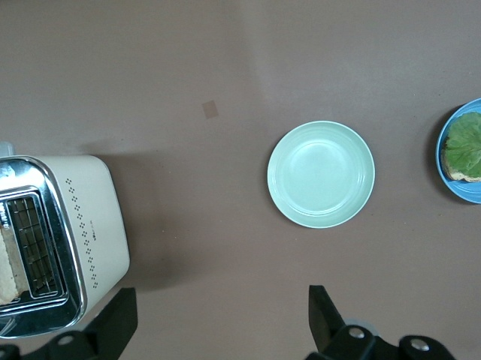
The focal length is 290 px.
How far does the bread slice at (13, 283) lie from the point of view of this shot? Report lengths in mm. about 385 mm
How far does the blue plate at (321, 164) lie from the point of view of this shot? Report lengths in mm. about 548 mm
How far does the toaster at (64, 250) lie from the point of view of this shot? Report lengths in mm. about 386 mm
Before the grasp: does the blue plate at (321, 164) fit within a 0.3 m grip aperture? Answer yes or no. yes
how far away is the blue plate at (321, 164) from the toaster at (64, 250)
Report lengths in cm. about 43.7 cm
